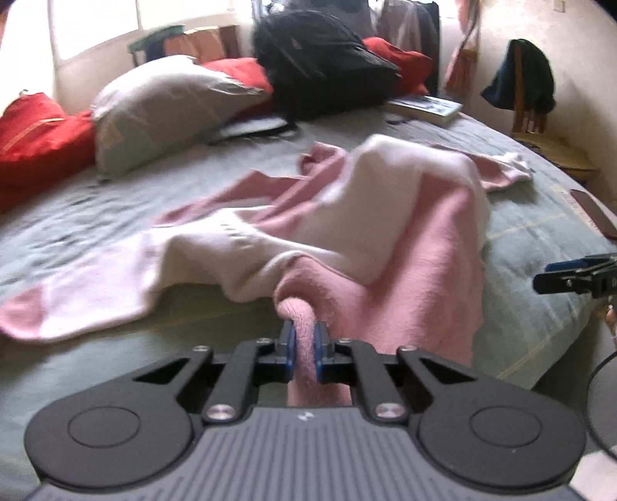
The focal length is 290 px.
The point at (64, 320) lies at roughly twenty-three centimetres from the camera.
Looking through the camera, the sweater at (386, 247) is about twenty centimetres away.
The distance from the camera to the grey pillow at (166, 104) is fifty-six centimetres.
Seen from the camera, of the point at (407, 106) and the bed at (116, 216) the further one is the point at (407, 106).
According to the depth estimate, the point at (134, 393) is six centimetres from the camera.
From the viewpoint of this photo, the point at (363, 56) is sixty centimetres away.
